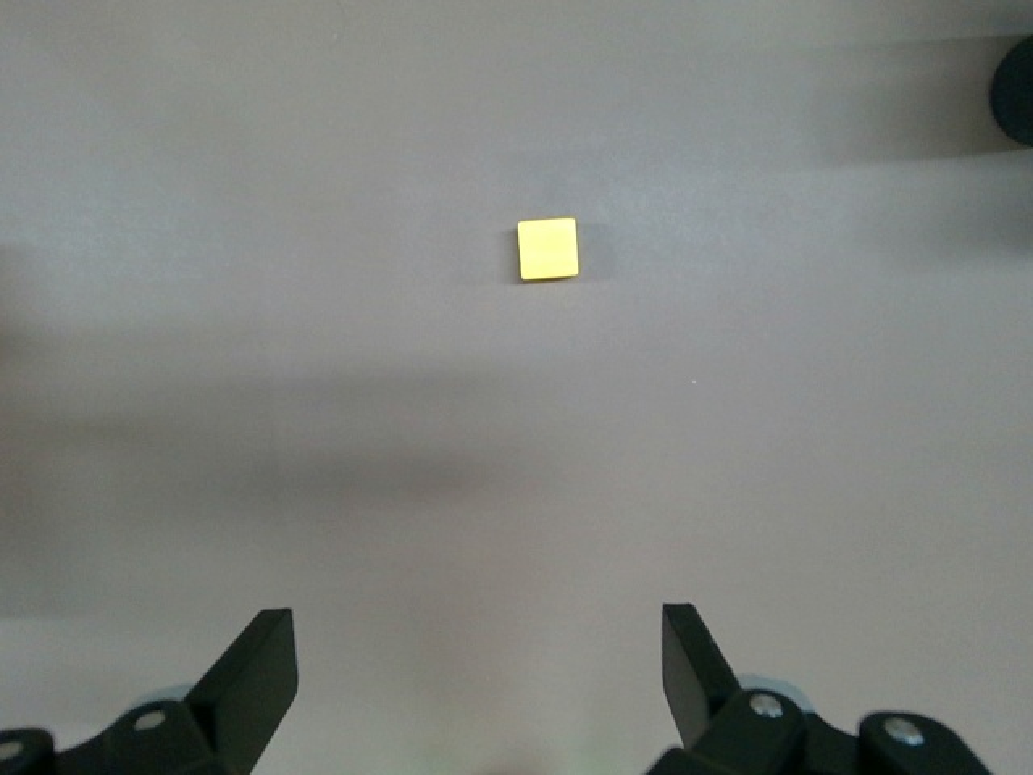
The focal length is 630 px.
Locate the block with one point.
(546,249)

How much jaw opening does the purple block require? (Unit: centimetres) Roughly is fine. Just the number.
Not in this picture

